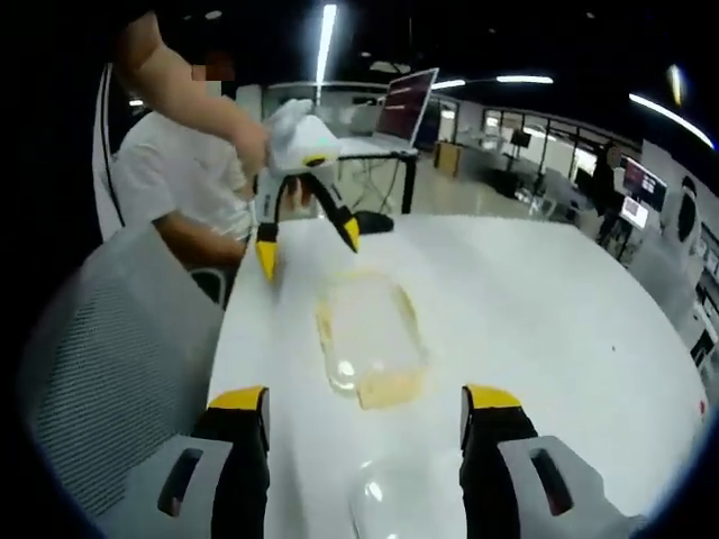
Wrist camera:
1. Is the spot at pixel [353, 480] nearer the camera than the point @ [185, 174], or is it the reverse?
the spot at pixel [353, 480]
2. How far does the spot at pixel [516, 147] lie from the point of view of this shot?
about 345.2 centimetres
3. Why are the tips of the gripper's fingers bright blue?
They aren't blue; they're yellow.
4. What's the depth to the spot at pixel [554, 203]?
about 209.3 centimetres
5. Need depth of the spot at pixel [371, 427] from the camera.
about 18.0 centimetres
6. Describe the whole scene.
A white table stands in an open office with a dark ceiling and bright strip lights, and a clear container with yellowish edges lies on it. Someone in a white top sits on the left, near a second gripper with yellow tips held over the table. Screens, desks and other people can be seen in the background.
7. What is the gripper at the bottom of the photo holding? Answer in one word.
Nothing
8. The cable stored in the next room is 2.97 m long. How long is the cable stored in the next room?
The cable stored in the next room is 2.97 m long.
